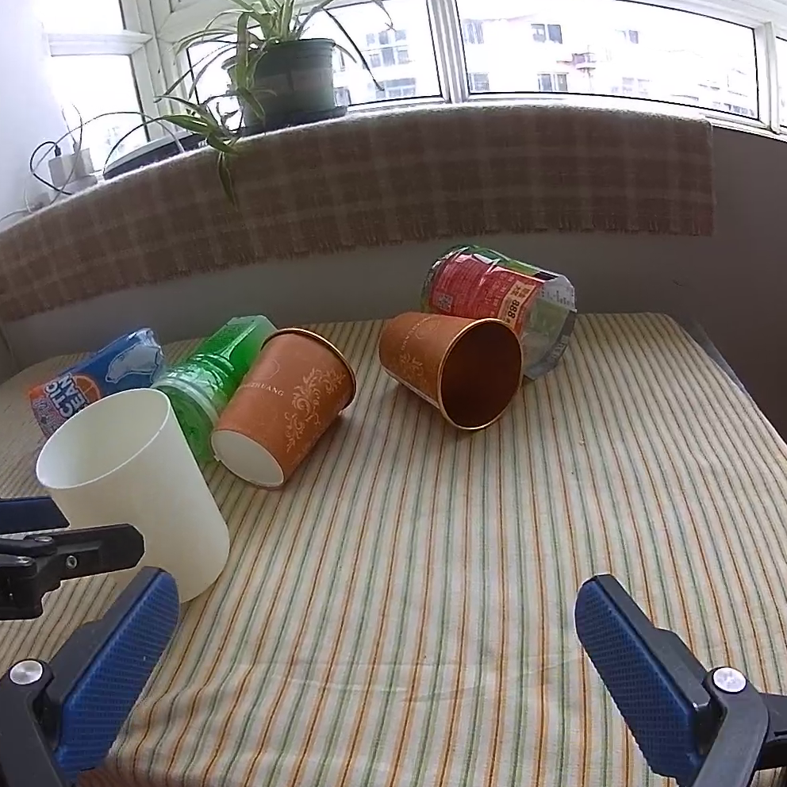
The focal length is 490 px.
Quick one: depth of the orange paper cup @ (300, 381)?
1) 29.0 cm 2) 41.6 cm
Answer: 1
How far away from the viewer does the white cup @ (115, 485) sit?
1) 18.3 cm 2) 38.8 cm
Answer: 1
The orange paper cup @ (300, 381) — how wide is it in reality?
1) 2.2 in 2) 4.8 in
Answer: 1
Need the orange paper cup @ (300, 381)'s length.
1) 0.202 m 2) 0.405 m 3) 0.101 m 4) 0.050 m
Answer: 3
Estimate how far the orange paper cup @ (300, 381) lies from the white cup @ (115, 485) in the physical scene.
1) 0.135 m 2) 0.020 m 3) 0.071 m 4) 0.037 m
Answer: 1
